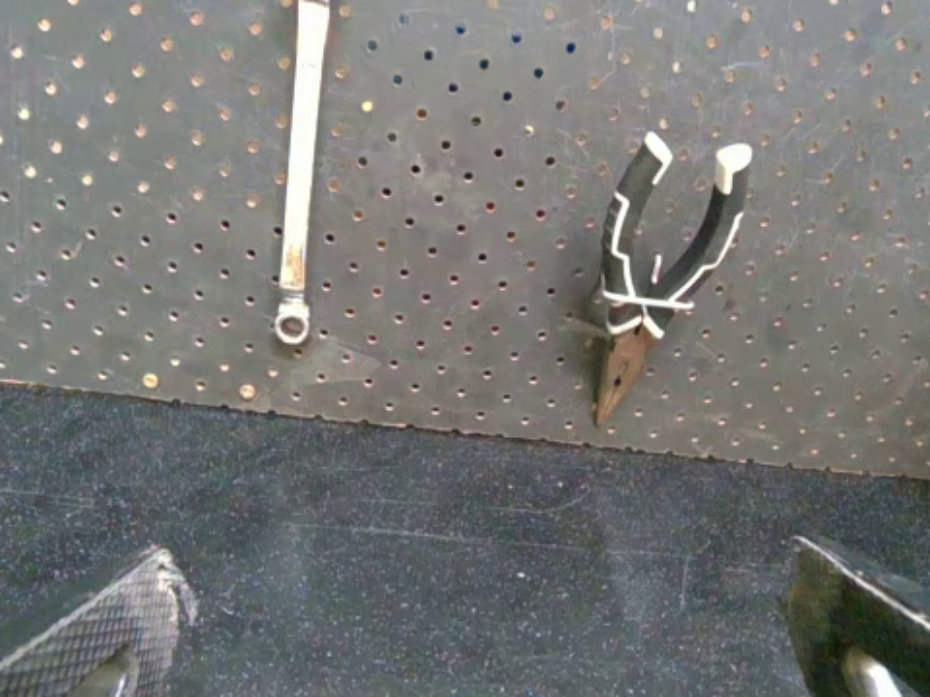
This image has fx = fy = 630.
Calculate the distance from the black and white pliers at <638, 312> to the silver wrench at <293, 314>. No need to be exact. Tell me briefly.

18 centimeters or so.

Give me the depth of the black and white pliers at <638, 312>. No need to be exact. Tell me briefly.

Roughly 31 centimeters.

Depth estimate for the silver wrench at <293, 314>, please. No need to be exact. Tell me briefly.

Close to 34 centimeters.

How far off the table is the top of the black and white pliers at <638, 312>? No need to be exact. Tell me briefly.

It reaches 19 centimeters.

